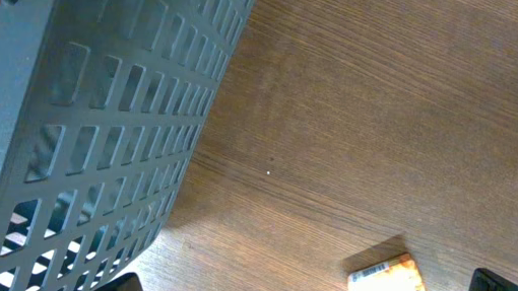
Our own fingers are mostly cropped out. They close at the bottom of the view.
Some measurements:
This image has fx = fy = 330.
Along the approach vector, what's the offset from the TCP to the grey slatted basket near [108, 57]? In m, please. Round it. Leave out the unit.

0.09

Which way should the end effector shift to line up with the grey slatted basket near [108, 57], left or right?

left

